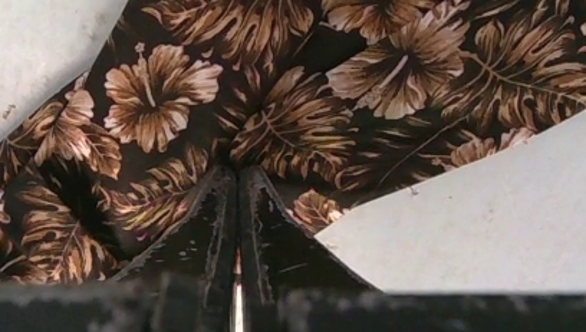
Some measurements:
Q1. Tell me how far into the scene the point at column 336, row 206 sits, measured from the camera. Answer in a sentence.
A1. The camera is separated from the point at column 336, row 206 by 14.9 centimetres.

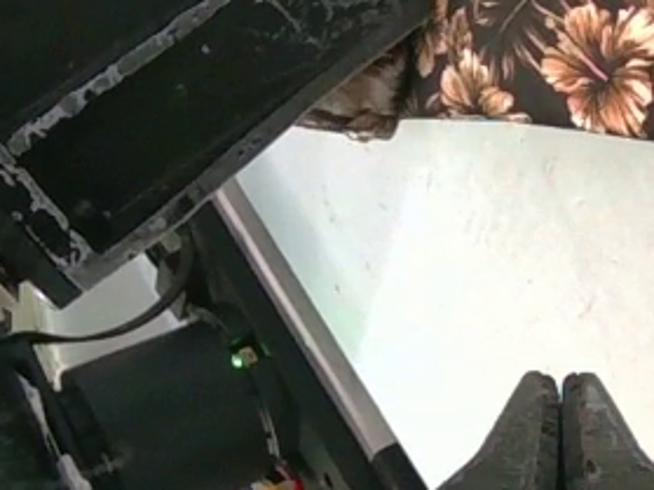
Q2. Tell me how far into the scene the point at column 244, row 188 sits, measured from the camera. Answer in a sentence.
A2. The camera is separated from the point at column 244, row 188 by 36.0 centimetres.

